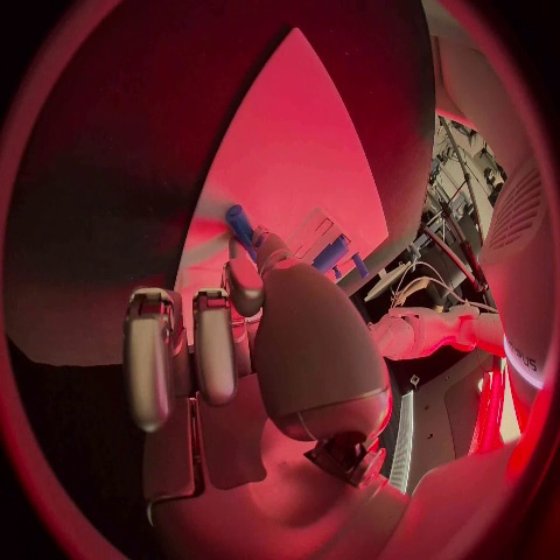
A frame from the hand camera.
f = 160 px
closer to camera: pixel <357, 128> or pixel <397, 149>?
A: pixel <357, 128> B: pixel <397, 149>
A

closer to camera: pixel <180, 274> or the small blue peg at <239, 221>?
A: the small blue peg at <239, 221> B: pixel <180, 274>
A

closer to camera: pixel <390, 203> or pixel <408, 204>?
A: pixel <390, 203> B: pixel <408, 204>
A

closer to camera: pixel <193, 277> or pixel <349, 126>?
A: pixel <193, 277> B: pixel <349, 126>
B

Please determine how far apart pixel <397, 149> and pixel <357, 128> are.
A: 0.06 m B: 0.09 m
B

